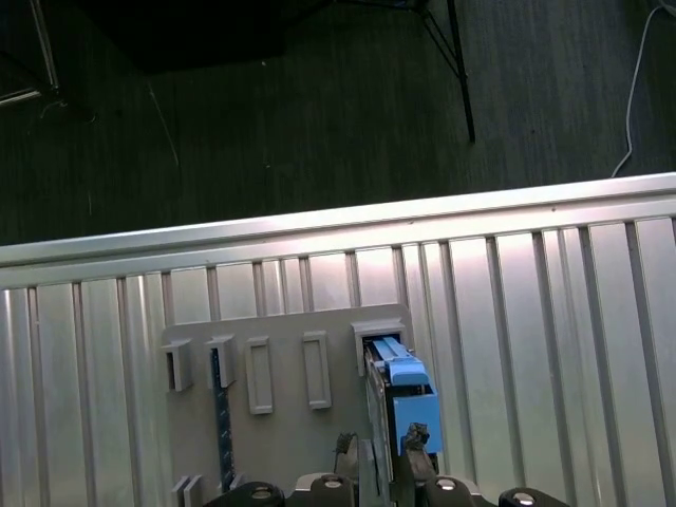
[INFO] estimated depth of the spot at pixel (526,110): 1147 mm
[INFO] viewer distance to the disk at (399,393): 195 mm
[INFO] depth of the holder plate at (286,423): 335 mm
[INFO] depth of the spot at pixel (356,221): 354 mm
